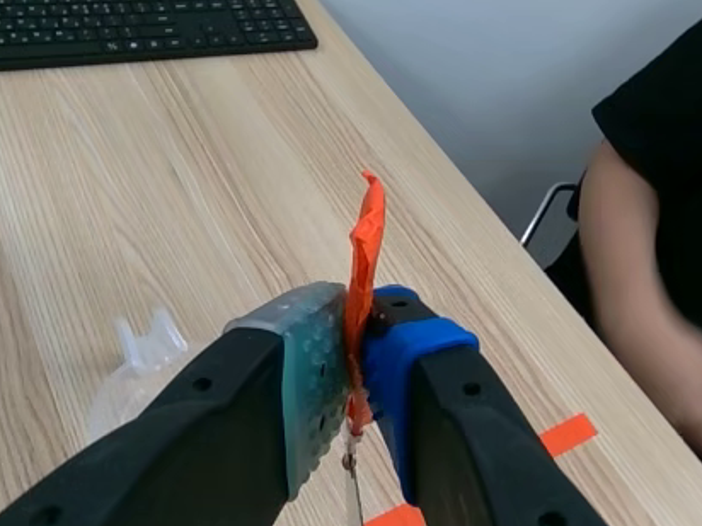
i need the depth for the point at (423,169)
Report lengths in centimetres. Roughly 66.0 centimetres.
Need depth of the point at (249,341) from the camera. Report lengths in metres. Estimated at 0.101 metres.
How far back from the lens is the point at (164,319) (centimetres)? About 39.8 centimetres from the camera.
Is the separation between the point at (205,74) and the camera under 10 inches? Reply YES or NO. NO
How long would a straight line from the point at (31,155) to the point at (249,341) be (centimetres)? Approximately 54.5 centimetres.
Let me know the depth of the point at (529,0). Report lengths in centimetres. Roughly 80.4 centimetres from the viewpoint.
